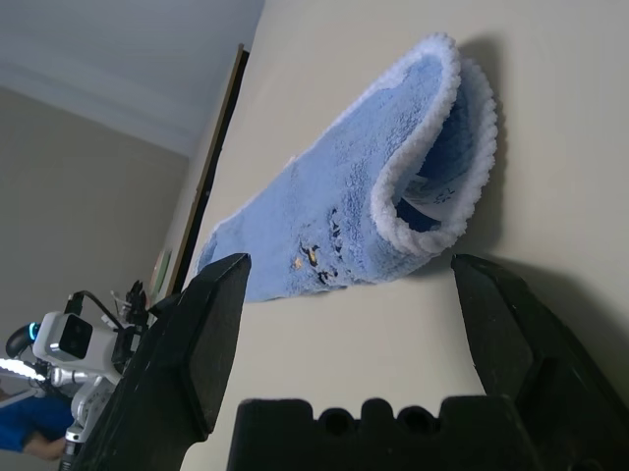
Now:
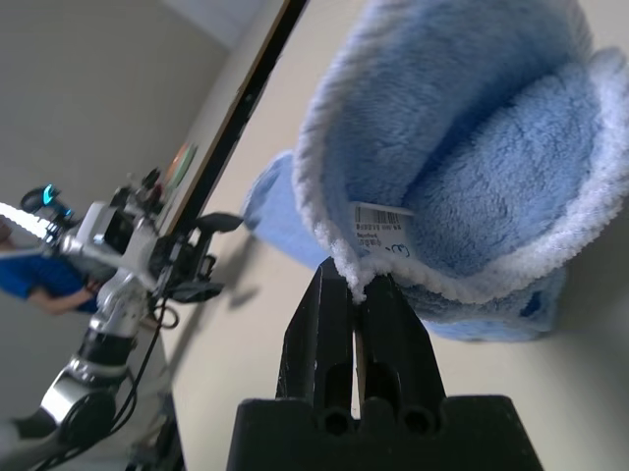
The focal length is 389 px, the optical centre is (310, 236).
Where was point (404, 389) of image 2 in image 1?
on the gripper
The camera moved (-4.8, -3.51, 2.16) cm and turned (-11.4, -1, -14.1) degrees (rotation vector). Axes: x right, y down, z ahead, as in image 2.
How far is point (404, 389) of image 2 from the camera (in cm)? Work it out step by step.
Same point in image 1: it moves with the camera, so can't triangulate
Estimated depth ≈ 7.2 cm
